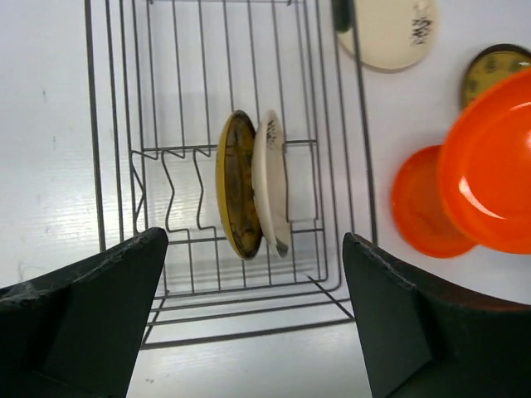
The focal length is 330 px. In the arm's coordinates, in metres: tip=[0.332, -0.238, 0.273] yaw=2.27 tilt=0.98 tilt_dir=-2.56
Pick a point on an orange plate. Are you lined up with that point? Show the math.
Orange plate: at (485, 155)
Going straight down, the gripper lands at: (230, 235)
Error right in the picture ≈ 0.217 m
Error up in the picture ≈ 0.071 m
Picture right, in the arm's axes = (cos(yaw), sin(yaw)) = (cos(2.27), sin(2.27)) = (-0.644, 0.765)
Picture up, in the arm's axes = (-sin(yaw), cos(yaw)) = (-0.765, -0.644)
Move = error right * picture right + error up * picture up = 0.217 * (-0.644, 0.765) + 0.071 * (-0.765, -0.644) = (-0.194, 0.120) m
Target = tip + move = (0.332, -0.238) + (-0.194, 0.120) = (0.138, -0.118) m
Length of the move = sqrt((-0.194)^2 + 0.120^2) = 0.228 m
Lined up (within 0.02 m)? 0.228 >= 0.02, so no
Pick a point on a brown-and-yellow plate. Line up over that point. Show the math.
Brown-and-yellow plate: at (238, 215)
Going straight down, the gripper lands at: (230, 235)
Error right in the picture ≈ 0.006 m
Error up in the picture ≈ 0.017 m
Picture right, in the arm's axes = (cos(yaw), sin(yaw)) = (cos(2.27), sin(2.27)) = (-0.644, 0.765)
Picture up, in the arm's axes = (-sin(yaw), cos(yaw)) = (-0.765, -0.644)
Move = error right * picture right + error up * picture up = 0.006 * (-0.644, 0.765) + 0.017 * (-0.765, -0.644) = (-0.017, -0.006) m
Target = tip + move = (0.332, -0.238) + (-0.017, -0.006) = (0.315, -0.244) m
Length of the move = sqrt((-0.017)^2 + (-0.006)^2) = 0.018 m
Lined up before moving (within 0.02 m)? 0.018 < 0.02, so yes
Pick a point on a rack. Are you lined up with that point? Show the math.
Rack: at (187, 62)
Going straight down, the gripper lands at: (230, 235)
Error right in the picture ≈ -0.049 m
Error up in the picture ≈ 0.210 m
Picture right, in the arm's axes = (cos(yaw), sin(yaw)) = (cos(2.27), sin(2.27)) = (-0.644, 0.765)
Picture up, in the arm's axes = (-sin(yaw), cos(yaw)) = (-0.765, -0.644)
Move = error right * picture right + error up * picture up = -0.049 * (-0.644, 0.765) + 0.210 * (-0.765, -0.644) = (-0.129, -0.173) m
Target = tip + move = (0.332, -0.238) + (-0.129, -0.173) = (0.203, -0.411) m
Length of the move = sqrt((-0.129)^2 + (-0.173)^2) = 0.216 m
Lined up (within 0.02 m)? 0.216 >= 0.02, so no
